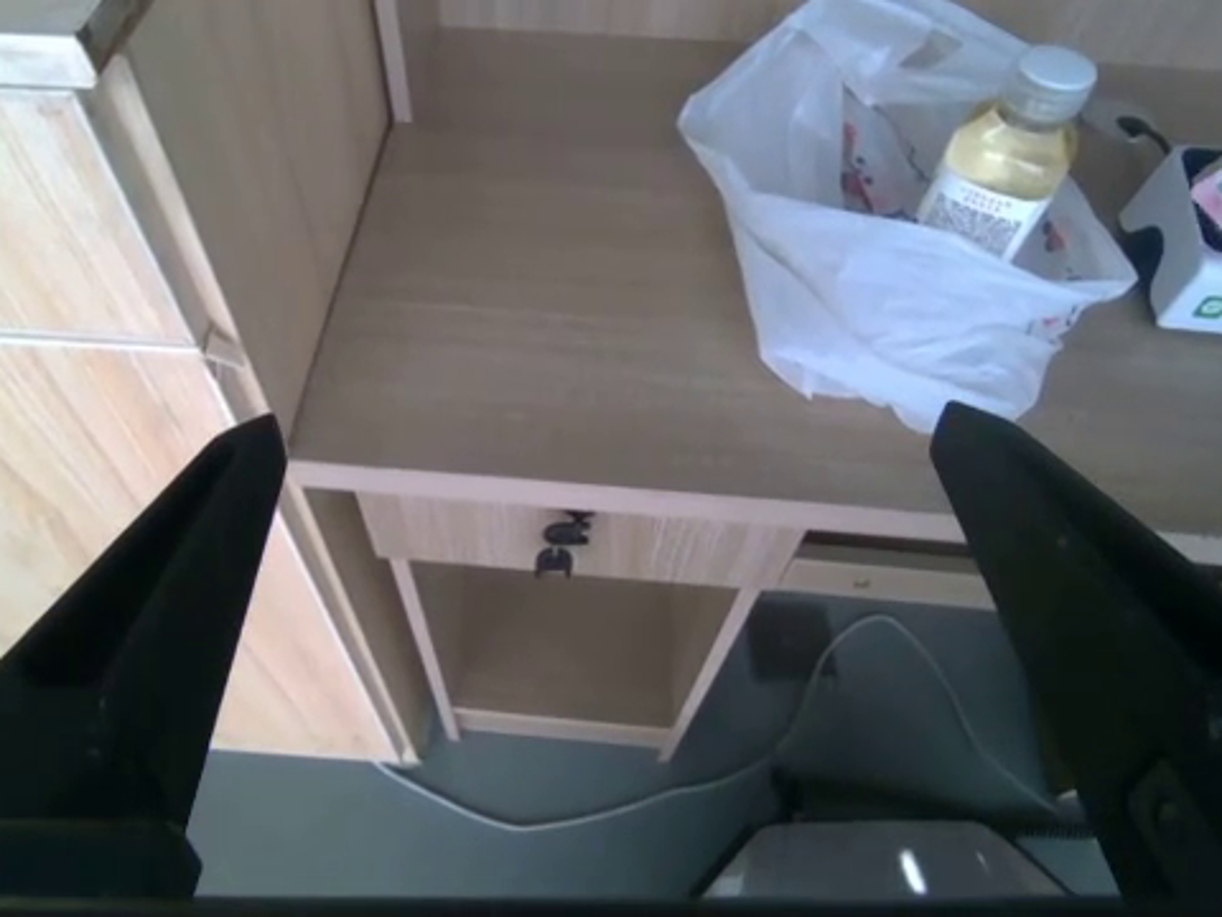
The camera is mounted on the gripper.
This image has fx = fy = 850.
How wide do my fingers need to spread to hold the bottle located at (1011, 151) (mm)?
58 mm
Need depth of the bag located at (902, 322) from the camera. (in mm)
466 mm
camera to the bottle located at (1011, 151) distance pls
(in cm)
43.5 cm
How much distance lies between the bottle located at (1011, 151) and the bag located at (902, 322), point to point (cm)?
9.8 cm
